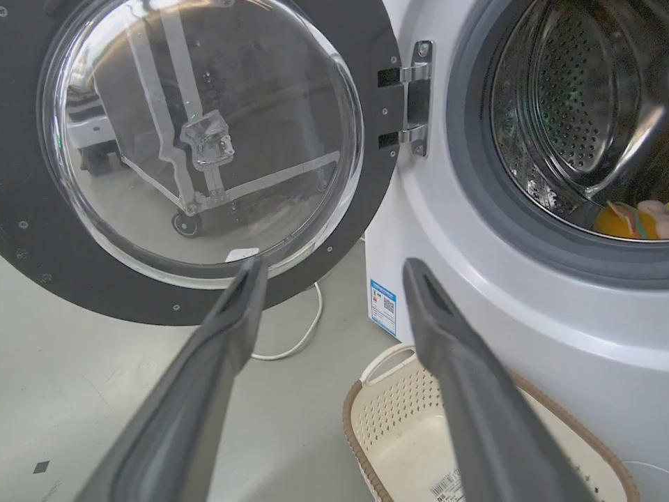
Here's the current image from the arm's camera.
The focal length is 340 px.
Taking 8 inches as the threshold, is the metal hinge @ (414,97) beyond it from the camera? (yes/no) Yes
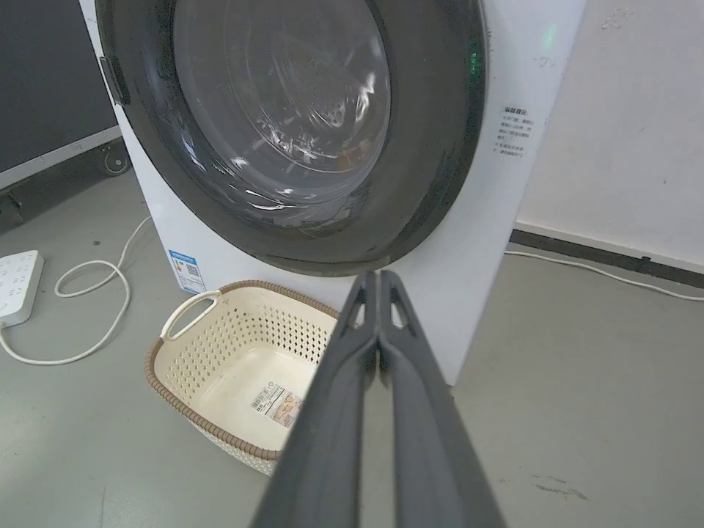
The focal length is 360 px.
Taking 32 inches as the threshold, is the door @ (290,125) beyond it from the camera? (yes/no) No
